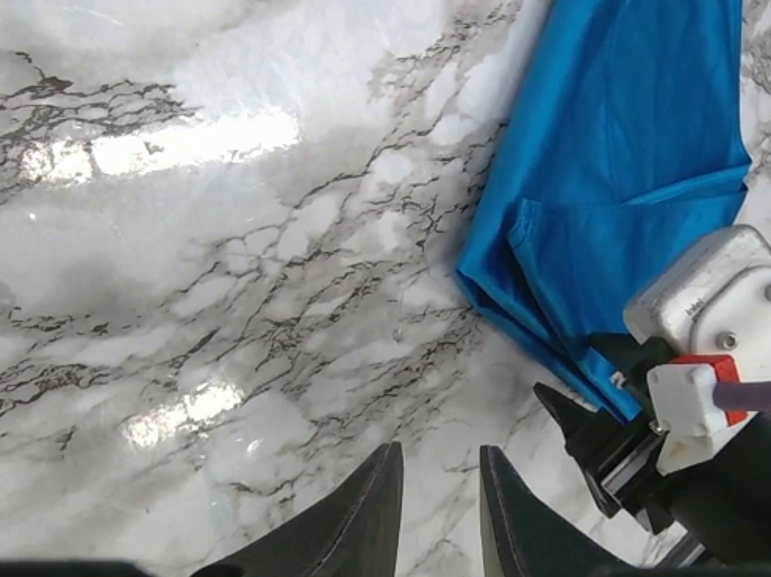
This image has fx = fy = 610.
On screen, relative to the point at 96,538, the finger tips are higher.
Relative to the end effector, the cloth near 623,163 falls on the right.
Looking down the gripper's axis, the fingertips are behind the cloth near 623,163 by 25.6cm.
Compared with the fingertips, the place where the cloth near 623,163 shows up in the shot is higher.
